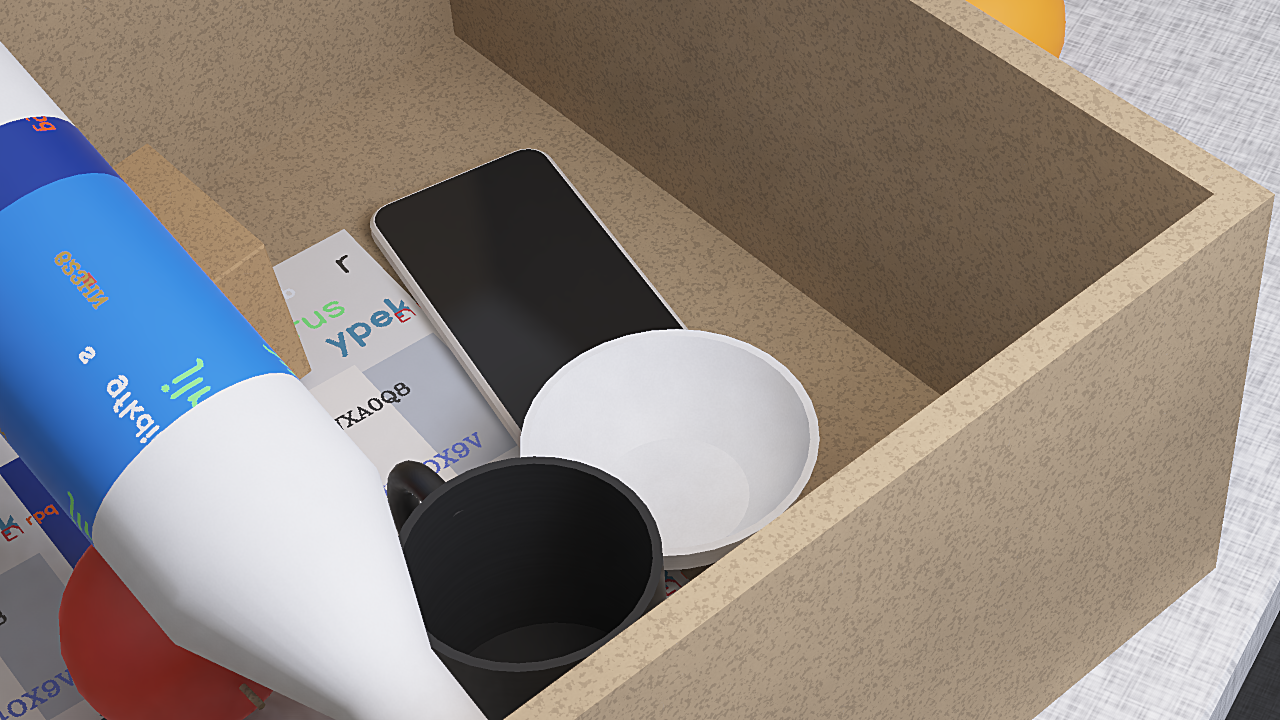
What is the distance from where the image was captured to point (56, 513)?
36.15 inches

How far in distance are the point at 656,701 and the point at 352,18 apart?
17.38 inches

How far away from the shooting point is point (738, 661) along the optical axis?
2.248 feet

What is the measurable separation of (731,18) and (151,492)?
11.08 inches

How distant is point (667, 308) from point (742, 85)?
8.7cm

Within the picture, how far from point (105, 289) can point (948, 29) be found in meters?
0.264

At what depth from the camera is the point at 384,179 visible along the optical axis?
3.355 feet

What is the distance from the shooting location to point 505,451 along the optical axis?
36.41 inches

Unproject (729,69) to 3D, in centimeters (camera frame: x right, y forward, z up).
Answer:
(3.1, 92.4, 10.1)

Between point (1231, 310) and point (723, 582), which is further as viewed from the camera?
point (1231, 310)

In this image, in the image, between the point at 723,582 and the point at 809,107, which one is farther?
the point at 809,107

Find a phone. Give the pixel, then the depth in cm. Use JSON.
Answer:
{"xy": [516, 275], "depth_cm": 97.1}

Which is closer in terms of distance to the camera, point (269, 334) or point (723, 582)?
point (723, 582)

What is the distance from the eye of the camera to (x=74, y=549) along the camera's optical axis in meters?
0.907

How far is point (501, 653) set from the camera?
0.861m

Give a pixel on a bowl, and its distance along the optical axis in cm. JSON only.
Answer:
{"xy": [684, 433], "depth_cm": 91.3}

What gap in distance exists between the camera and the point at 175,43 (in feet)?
3.207

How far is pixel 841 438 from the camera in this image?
0.920 m

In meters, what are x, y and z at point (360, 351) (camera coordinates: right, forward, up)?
(-0.101, 0.961, 0.003)
